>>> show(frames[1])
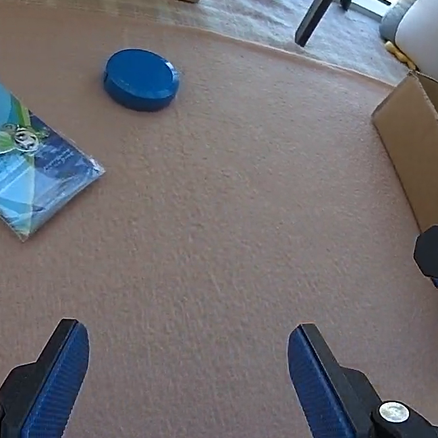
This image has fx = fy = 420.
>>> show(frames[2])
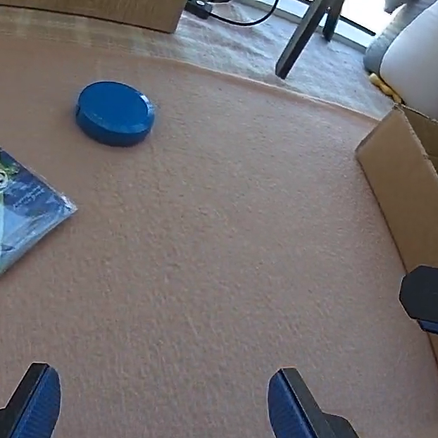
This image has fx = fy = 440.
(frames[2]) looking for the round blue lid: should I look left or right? left
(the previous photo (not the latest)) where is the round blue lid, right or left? left
